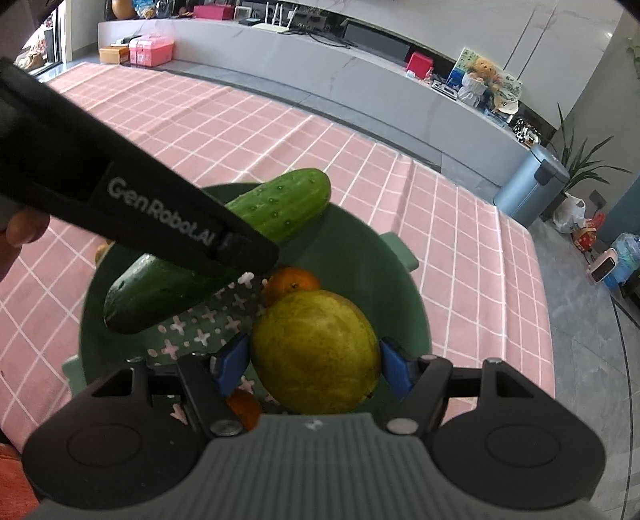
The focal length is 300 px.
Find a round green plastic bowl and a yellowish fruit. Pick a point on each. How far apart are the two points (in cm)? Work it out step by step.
Round green plastic bowl: pixel (359, 264), depth ≈ 21.3 cm
Yellowish fruit: pixel (314, 349), depth ≈ 11.3 cm
Difference across the image ≈ 4.6 cm
Depth difference = 21.3 − 11.3 = 10.0 cm
Total distance = √(difference across the image² + depth difference²) = √(4.6² + 10.0²) = 11.0 cm
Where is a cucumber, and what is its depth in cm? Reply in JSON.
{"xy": [154, 289], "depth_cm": 12.0}
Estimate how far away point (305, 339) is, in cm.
11.4
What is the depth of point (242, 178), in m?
0.320
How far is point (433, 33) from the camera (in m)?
1.186
